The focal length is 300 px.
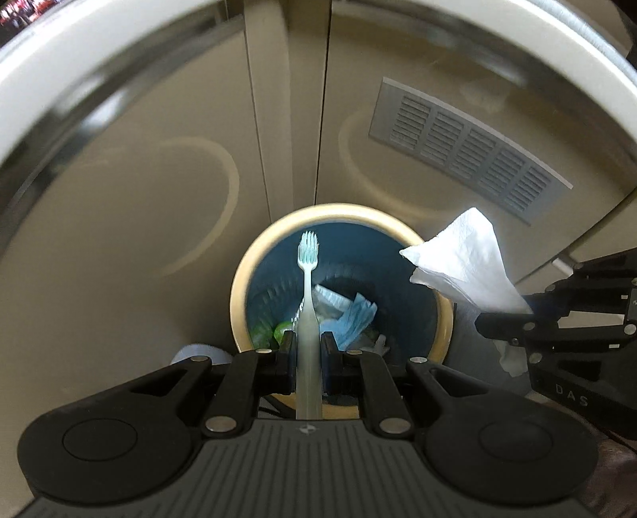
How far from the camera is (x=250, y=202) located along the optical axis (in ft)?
1.235

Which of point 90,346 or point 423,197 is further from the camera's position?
point 423,197

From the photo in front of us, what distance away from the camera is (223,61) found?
7.62 inches

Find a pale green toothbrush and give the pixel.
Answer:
(307,295)

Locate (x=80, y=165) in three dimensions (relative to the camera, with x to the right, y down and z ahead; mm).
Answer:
(-136, -59, 129)

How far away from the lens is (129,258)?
0.687 feet

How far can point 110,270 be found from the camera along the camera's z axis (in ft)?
0.631

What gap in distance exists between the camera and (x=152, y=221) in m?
0.219

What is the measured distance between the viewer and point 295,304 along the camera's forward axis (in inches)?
22.37

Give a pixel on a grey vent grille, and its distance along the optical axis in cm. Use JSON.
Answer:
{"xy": [466, 148], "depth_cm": 26.6}

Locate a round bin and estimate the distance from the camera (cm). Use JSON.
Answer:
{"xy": [444, 315], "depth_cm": 35.3}

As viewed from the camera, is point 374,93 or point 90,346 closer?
point 90,346

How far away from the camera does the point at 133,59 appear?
0.393ft

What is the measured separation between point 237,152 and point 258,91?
0.225 feet

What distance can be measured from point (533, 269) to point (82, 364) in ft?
1.797

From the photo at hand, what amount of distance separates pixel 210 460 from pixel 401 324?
1.612ft

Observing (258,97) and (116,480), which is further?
(258,97)

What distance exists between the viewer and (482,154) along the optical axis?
0.854 feet

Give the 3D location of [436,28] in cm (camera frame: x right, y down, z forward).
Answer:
(10.6, -19.9, 17.4)

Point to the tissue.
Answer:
(466, 263)

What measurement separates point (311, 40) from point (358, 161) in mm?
172
